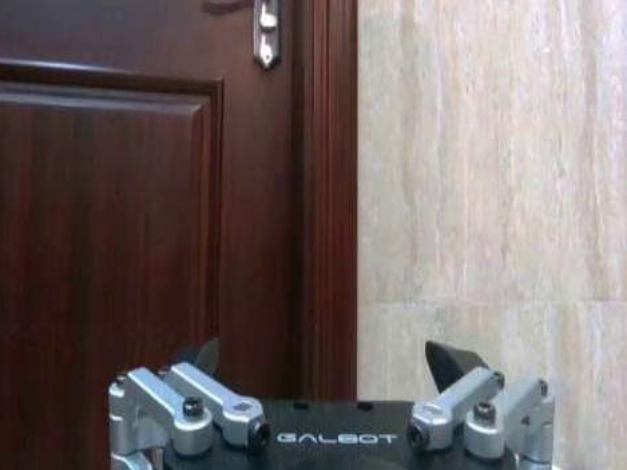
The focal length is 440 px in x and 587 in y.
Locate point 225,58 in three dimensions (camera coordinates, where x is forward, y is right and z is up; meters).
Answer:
(0.678, -0.141, 0.211)

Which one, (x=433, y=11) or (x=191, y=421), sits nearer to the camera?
(x=191, y=421)

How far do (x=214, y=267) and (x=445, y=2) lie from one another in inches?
18.50

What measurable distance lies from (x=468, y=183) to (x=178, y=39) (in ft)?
1.56

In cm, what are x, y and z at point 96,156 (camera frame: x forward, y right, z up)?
(63.1, -32.1, 8.7)

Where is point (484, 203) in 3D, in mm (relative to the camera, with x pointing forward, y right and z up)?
(665, 259, 36)

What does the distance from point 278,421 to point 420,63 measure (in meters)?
0.59

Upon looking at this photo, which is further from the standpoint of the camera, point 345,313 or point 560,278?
point 560,278

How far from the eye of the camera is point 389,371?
0.63 meters

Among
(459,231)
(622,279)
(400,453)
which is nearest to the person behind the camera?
(400,453)

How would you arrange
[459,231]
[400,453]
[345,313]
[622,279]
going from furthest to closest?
[622,279] > [459,231] > [345,313] > [400,453]

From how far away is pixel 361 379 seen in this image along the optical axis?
61.8 cm

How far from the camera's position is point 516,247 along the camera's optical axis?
26.58 inches

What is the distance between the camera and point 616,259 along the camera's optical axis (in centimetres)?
71.3

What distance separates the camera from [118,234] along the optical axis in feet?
2.09

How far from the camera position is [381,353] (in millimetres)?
625

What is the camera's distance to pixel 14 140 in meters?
0.60

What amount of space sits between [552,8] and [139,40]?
65.9cm

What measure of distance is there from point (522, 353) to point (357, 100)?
37.9 cm

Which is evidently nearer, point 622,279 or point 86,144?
point 86,144

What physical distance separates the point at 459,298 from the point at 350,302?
6.78 inches

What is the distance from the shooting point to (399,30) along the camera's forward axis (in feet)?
2.11

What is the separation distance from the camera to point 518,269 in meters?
0.68
